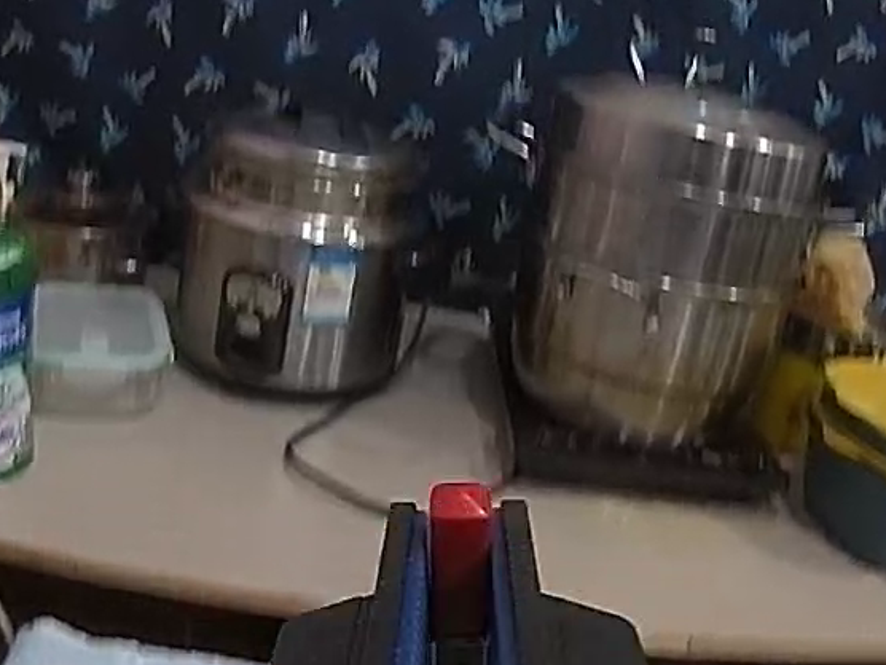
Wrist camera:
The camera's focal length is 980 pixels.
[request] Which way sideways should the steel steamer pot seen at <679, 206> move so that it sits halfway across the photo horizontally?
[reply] left
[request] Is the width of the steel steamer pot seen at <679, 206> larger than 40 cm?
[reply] no
